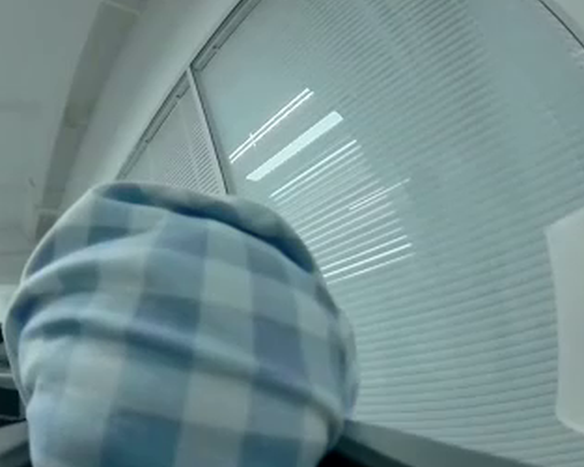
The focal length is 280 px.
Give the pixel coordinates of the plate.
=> The camera can't see the plate from here.
Give the pixel coordinates of the cloth.
=> (187, 434)
Nearer to camera: the point at (36, 204), or the point at (387, 365)? Reply in plain English.
=> Out of the point at (36, 204) and the point at (387, 365), closest to the camera is the point at (387, 365).
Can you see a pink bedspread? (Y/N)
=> N
